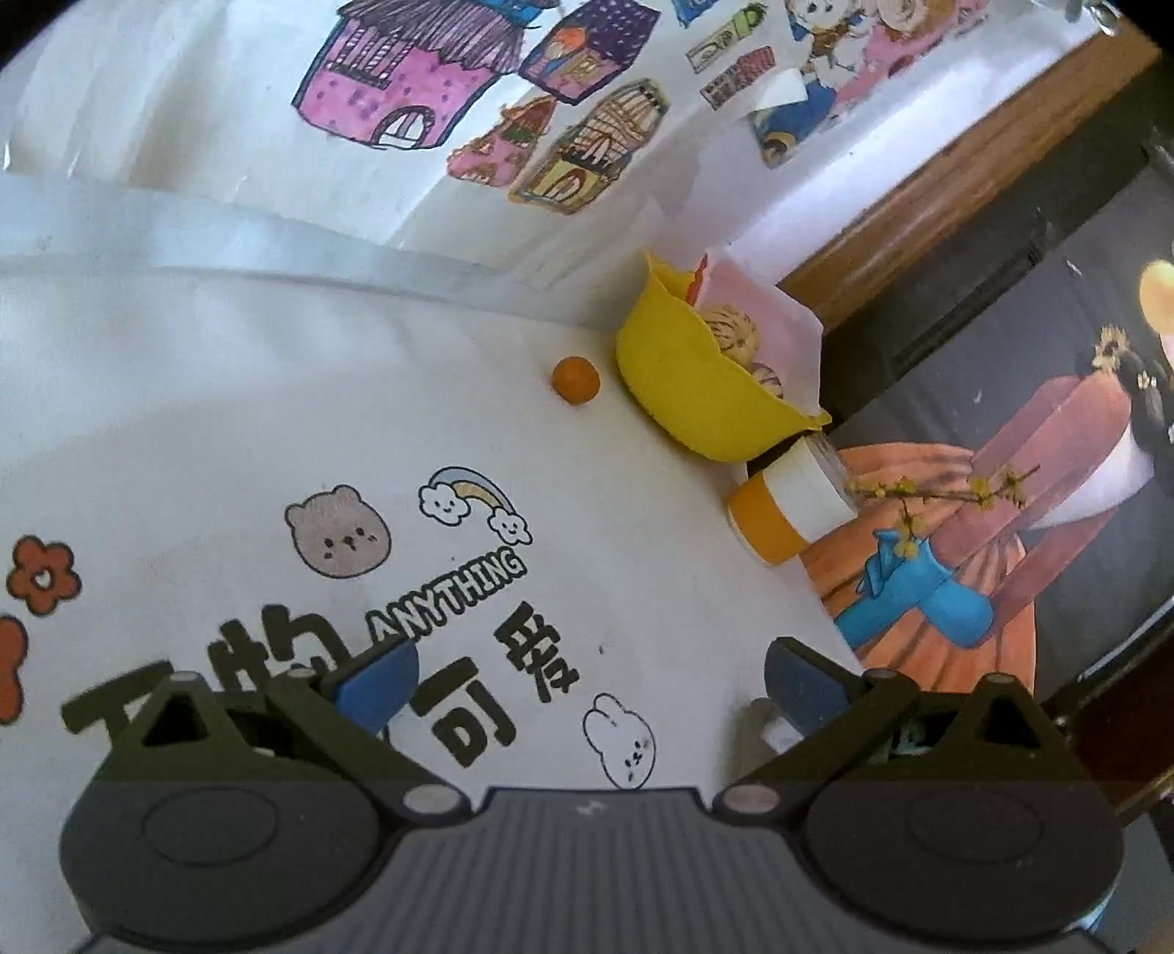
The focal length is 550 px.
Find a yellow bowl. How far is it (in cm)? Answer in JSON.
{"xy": [698, 397], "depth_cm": 39.8}
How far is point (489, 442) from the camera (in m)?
0.260
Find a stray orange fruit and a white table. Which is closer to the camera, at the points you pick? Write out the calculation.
Stray orange fruit: pixel (577, 379), depth ≈ 34.7 cm
White table: pixel (221, 412), depth ≈ 14.7 cm
Compare the depths: 14.7 < 34.7
Closer to the camera: white table
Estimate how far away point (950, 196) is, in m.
0.403
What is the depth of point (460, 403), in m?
0.259
